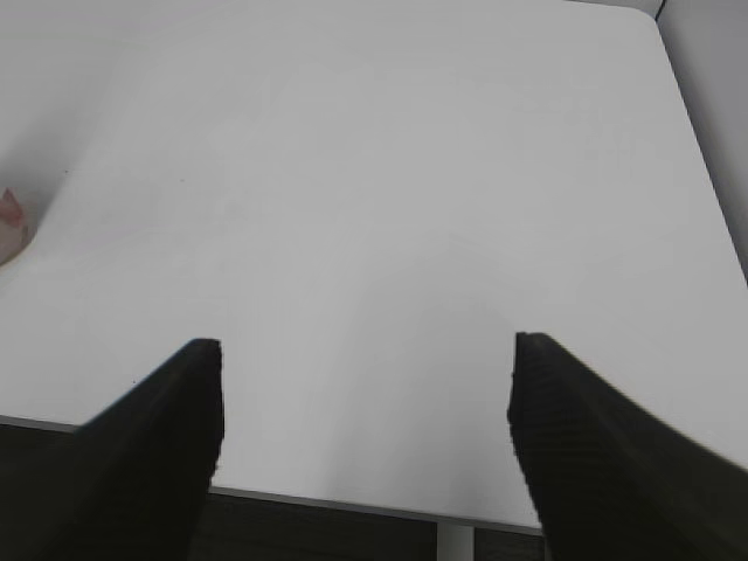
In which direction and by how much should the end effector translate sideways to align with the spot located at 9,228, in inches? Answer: 9.6 in left
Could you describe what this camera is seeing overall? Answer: The view is mostly a plain white tabletop, with two dark, blurry gripper fingers reaching in from the bottom corners. A small pinkish object is partly visible at the left edge, with a soft shadow near it. Below the table's front edge it is dark, apart from a light-coloured upright piece.
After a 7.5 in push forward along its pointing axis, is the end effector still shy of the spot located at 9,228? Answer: yep
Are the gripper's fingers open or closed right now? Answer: The gripper is open, with a wide gap between its two fingers.
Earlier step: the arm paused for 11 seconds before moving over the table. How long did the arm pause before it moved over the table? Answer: The arm paused for 11 seconds.
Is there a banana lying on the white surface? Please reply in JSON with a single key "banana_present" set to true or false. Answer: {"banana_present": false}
